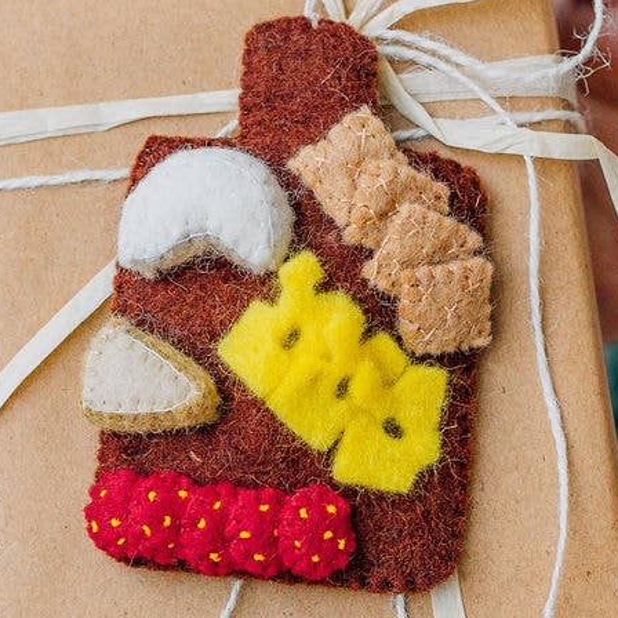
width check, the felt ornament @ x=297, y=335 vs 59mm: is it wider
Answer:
yes
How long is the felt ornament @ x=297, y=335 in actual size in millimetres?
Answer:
It's about 120mm long.
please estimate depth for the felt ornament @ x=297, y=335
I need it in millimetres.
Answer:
The camera is 622mm from the felt ornament @ x=297, y=335.
